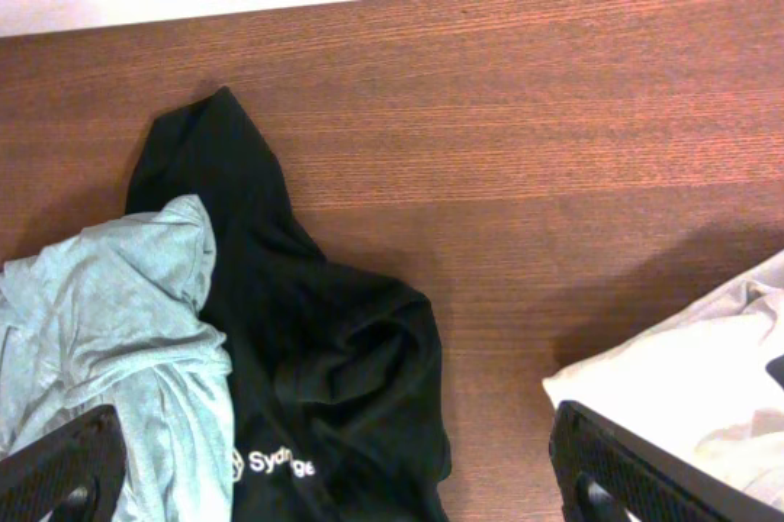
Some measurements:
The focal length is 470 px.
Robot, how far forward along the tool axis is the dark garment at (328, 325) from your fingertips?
0.178 meters

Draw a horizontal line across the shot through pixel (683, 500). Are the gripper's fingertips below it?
no

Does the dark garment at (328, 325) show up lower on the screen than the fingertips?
no

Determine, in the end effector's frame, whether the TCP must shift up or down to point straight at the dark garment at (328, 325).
down

